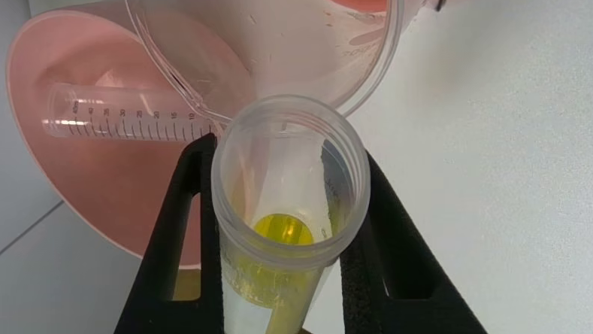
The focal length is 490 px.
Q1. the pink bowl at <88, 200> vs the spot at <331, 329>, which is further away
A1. Between the pink bowl at <88, 200> and the spot at <331, 329>, the one lying at greater depth is the spot at <331, 329>.

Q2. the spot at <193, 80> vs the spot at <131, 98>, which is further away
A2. Between the spot at <193, 80> and the spot at <131, 98>, the one lying at greater depth is the spot at <131, 98>.

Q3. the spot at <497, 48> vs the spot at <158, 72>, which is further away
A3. Between the spot at <497, 48> and the spot at <158, 72>, the one lying at greater depth is the spot at <158, 72>.

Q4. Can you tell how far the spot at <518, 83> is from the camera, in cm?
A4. Along the camera's viewing axis, the spot at <518, 83> is 21.6 centimetres out.

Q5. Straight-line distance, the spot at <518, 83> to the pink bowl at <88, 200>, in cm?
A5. The distance of the spot at <518, 83> from the pink bowl at <88, 200> is about 23.9 centimetres.

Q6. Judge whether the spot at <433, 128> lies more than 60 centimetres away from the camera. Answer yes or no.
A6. No.

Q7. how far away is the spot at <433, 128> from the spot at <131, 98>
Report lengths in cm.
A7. The distance separating the spot at <131, 98> and the spot at <433, 128> is roughly 15.5 centimetres.

